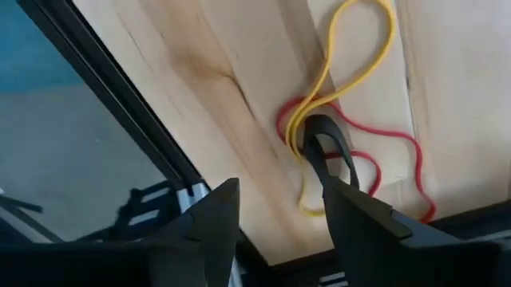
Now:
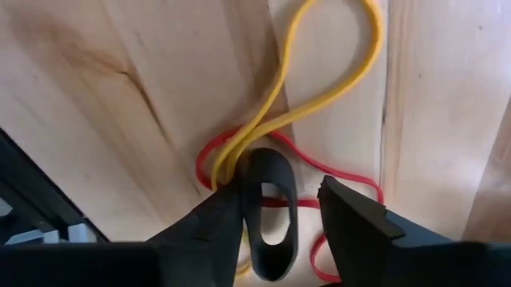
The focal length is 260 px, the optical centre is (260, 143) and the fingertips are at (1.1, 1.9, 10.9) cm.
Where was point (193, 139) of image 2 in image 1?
[271, 113]
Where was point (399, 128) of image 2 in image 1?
[423, 93]
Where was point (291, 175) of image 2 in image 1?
[341, 134]
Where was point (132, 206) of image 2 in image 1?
[232, 167]
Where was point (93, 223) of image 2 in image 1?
[207, 183]
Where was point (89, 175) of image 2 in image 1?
[206, 148]
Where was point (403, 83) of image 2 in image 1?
[418, 56]
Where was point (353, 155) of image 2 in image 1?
[388, 116]
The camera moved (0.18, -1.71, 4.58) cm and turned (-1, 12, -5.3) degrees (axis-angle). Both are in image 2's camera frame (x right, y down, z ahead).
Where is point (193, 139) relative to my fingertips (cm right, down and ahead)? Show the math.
Match in image 1: (271, 113)
Lens distortion: small
With the camera's turn undone = (271, 113) rotated by (1, -12, 5.3) degrees = (219, 107)
Shift in y = 107 − 139 = -32 px
Pixels from centre = 107 − 143 = -36 px
Depth = (focal length × move down − pixels from centre × move ahead) / shift = (260 × (-1.71) − (-36) × 4.58) / (-32) = (-444.6 − (-164.88)) / (-32) = -279.72 / (-32) = 8.7 cm
Right of the camera = (x − centre x) × depth / focal length = (193 − 260) × 8.7 / 260 = -2.2 cm
Down from the camera = (y − centre y) × depth / focal length = (139 − 143) × 8.7 / 260 = -0.1 cm
Offset = (right, down, depth) − fingertips = (-2.2, -0.1, 8.7) − (1.1, 1.9, 10.9) = (-3.3, -2.0, -2.2) cm
Between the fingers? no
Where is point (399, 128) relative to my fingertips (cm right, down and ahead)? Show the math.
Match in image 1: (423, 93)
Lens distortion: small
With the camera's turn undone = (423, 93) rotated by (1, -12, 5.3) degrees = (359, 105)
Shift in x = 359 − 399 = -40 px
Pixels from centre = 359 − 260 = 99 px
Depth = (focal length × move right − pixels from centre × move ahead) / shift = (260 × 0.18 − 99 × 4.58) / (-40) = (46.8 − 453.42) / (-40) = -406.62 / (-40) = 10.2 cm
Right of the camera = (x − centre x) × depth / focal length = (399 − 260) × 10.2 / 260 = 5.5 cm
Down from the camera = (y − centre y) × depth / focal length = (128 − 143) × 10.2 / 260 = -0.6 cm
Offset = (right, down, depth) − fingertips = (5.5, -0.6, 10.2) − (1.1, 1.9, 10.9) = (4.4, -2.5, -0.7) cm
Between the fingers? no
